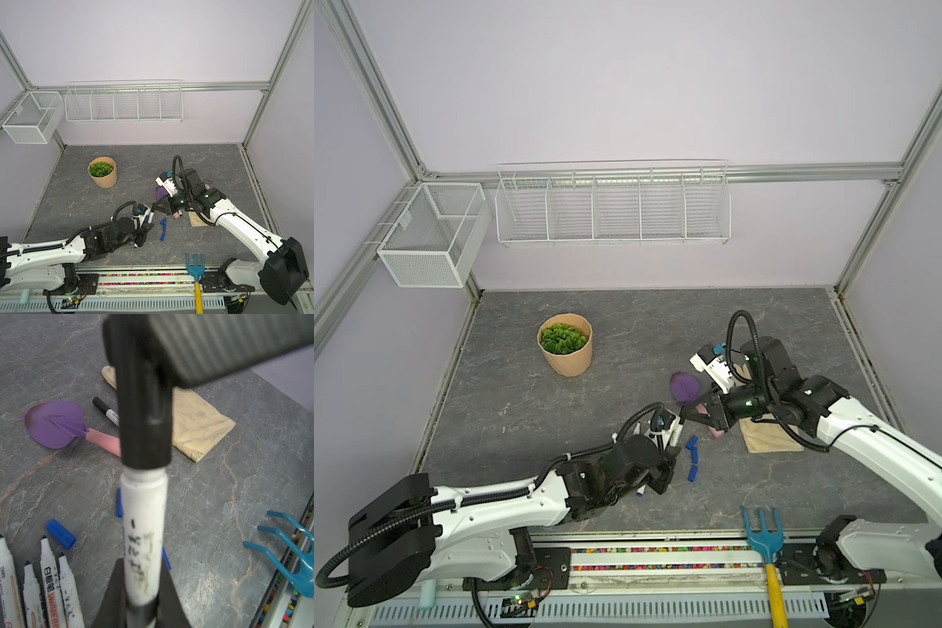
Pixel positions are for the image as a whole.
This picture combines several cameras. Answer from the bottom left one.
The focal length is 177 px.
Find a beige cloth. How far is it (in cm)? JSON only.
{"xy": [200, 428], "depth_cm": 31.1}
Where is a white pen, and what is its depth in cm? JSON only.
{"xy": [144, 540], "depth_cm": 5.2}
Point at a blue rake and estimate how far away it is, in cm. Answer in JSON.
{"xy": [306, 558], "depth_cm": 21.2}
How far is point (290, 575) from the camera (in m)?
0.205
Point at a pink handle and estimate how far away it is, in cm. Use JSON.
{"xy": [104, 442], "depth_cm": 24.1}
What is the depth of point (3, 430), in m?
0.253
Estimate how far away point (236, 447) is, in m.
0.314
